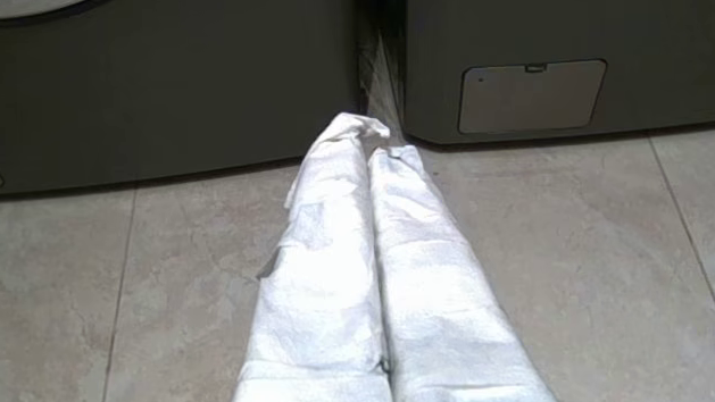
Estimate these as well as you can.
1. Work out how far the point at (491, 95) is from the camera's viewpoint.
That's 0.899 m.
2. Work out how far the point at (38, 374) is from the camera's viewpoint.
That's 0.815 m.
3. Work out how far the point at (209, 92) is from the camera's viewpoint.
That's 0.851 m.
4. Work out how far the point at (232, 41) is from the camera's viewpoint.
That's 0.801 m.
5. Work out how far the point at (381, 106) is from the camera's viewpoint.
That's 1.026 m.
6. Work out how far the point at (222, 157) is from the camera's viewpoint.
That's 0.938 m.
